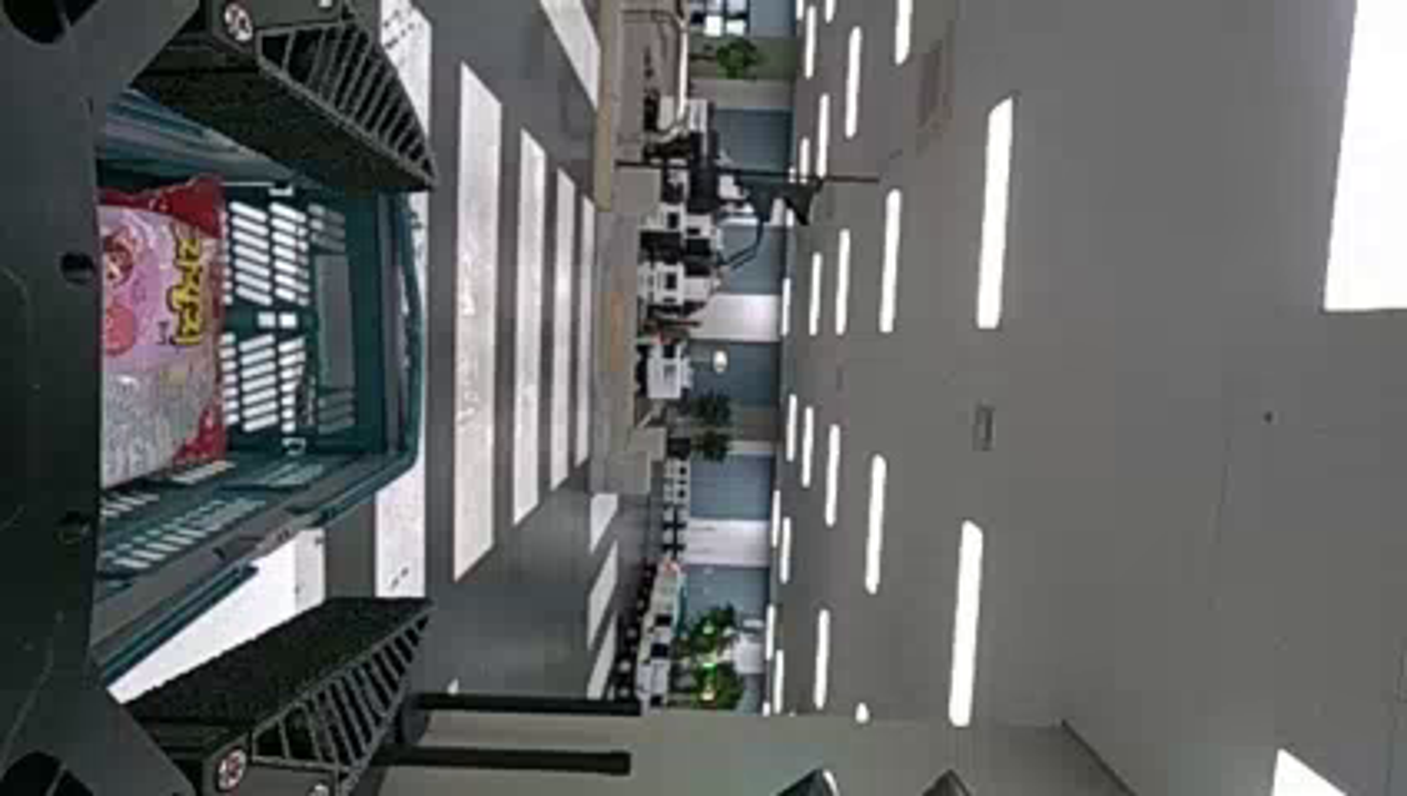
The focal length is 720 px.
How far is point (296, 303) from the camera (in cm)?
49.0
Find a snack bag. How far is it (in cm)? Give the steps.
Location: (164, 223)
Edges: (162, 190), (162, 469)
Size in pixels = 469 − 190 = 279 px
Actual size ≈ 16.3 cm
Depth = focal length × actual size ÷ size in pixels = 720 × 16.3 ÷ 279 = 42.1 cm
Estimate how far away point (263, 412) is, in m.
0.489
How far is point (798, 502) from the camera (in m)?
11.662
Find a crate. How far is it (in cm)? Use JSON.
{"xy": [323, 323], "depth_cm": 48.1}
